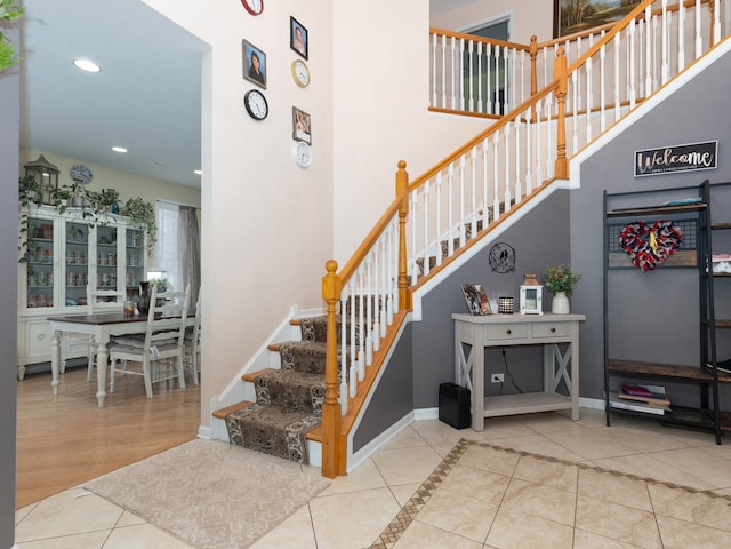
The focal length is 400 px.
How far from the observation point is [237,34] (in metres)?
3.06

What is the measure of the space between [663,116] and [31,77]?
5.29 m

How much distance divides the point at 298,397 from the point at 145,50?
2782 mm

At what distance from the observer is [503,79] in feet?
18.2

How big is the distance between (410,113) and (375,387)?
312 cm

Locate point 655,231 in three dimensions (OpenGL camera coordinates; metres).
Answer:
(2.27, 0.34, -3.14)

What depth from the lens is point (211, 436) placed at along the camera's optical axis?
285cm

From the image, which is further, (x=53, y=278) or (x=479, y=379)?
(x=53, y=278)

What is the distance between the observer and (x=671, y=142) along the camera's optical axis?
3229mm

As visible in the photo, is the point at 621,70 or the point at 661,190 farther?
the point at 621,70

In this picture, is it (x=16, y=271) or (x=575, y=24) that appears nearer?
(x=16, y=271)

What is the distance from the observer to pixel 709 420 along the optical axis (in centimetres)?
283

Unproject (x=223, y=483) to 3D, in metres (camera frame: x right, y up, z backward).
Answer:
(-0.79, -1.16, -2.22)

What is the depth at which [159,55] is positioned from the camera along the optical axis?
303 cm

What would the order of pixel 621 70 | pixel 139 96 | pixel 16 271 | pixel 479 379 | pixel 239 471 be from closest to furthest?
pixel 16 271 < pixel 239 471 < pixel 479 379 < pixel 139 96 < pixel 621 70

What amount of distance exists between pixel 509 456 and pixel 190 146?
5.04m

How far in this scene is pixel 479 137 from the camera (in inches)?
130

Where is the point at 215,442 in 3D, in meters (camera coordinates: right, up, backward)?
(-1.05, -1.17, -2.80)

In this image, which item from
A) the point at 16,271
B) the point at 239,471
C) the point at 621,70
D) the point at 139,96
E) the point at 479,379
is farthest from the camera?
the point at 621,70

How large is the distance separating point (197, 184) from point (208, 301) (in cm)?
514

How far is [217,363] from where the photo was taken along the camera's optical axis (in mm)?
2900

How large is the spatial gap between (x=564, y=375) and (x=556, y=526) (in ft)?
5.63

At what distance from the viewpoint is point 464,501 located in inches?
79.9
